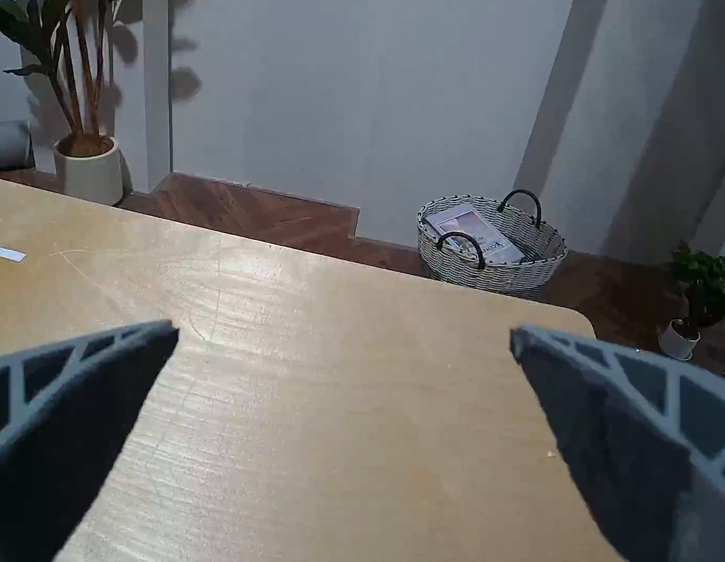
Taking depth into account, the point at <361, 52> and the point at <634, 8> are ninety-one centimetres apart.
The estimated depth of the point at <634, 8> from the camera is one hundred forty-six centimetres.
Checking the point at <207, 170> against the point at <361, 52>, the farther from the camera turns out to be the point at <207, 170>.
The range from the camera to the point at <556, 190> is one hundred eighty-eight centimetres.
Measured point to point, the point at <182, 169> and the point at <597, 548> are two hundred two centimetres apart.
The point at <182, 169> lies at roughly two hundred two centimetres from the camera.
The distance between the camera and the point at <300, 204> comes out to two hundred centimetres.
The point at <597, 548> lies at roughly thirty-one centimetres from the camera.
